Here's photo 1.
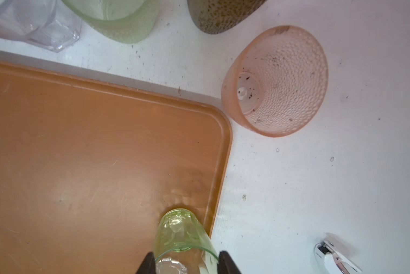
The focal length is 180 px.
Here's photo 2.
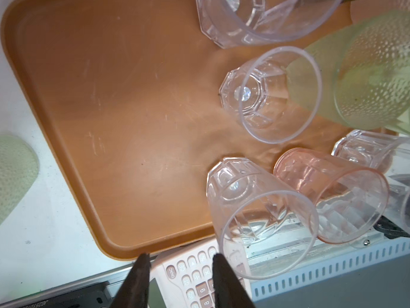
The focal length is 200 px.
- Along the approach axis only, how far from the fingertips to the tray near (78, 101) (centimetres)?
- around 13.8 cm
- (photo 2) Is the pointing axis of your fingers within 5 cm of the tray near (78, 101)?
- no
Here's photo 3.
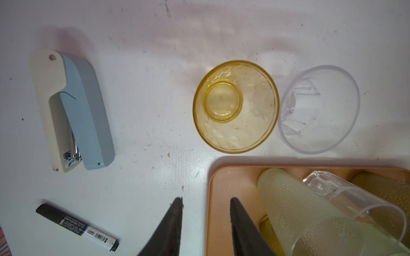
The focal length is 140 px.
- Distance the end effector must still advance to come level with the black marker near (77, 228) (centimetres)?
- around 8.9 cm
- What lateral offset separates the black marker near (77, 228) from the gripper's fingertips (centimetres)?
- 22.2 cm to the left
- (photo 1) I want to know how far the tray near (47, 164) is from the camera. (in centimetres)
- around 20.8 cm
